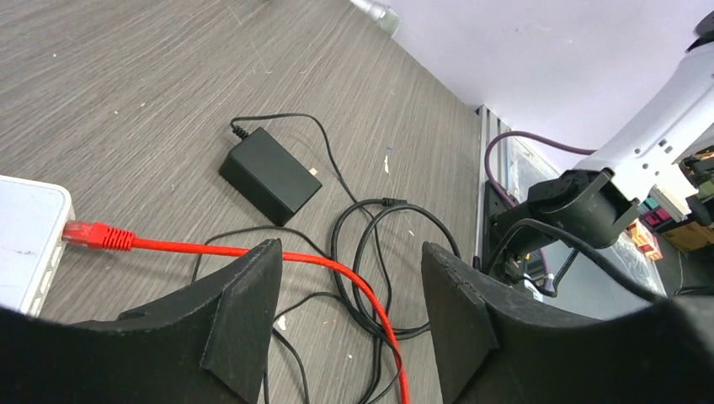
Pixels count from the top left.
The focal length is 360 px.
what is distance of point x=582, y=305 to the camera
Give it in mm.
556mm
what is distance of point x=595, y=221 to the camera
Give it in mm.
382mm
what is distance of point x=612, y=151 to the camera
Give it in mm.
400mm
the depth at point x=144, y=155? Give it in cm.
26.9cm
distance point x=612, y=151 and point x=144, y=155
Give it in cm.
46.1cm
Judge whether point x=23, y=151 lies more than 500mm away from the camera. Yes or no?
no
